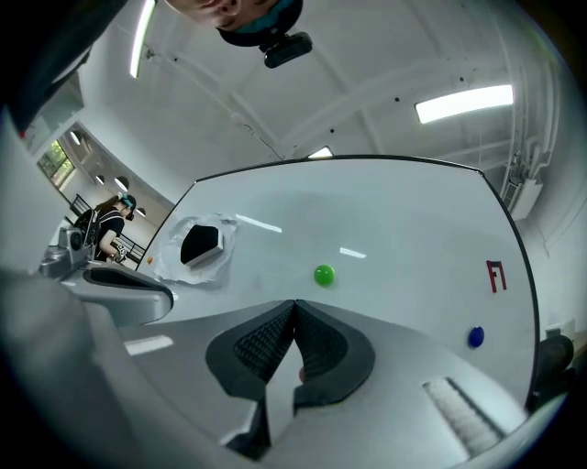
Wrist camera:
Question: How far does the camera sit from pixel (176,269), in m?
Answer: About 0.288m from the camera.

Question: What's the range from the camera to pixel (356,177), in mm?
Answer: It's 305mm away.

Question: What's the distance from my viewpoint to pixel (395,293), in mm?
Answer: Its depth is about 156mm.

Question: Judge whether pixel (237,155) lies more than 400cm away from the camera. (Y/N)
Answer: N.

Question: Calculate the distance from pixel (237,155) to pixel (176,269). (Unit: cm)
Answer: Approximately 280.3cm.

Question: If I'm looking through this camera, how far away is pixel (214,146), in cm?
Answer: 230.7cm, roughly.

